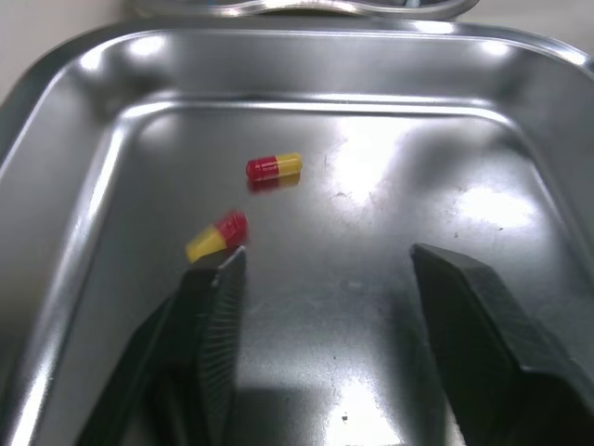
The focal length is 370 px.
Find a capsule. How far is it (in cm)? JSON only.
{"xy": [269, 167], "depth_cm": 12.5}
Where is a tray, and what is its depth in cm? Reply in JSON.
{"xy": [444, 135], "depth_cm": 14.3}
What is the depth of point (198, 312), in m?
0.07
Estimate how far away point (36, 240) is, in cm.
9.7
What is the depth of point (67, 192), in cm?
11.0
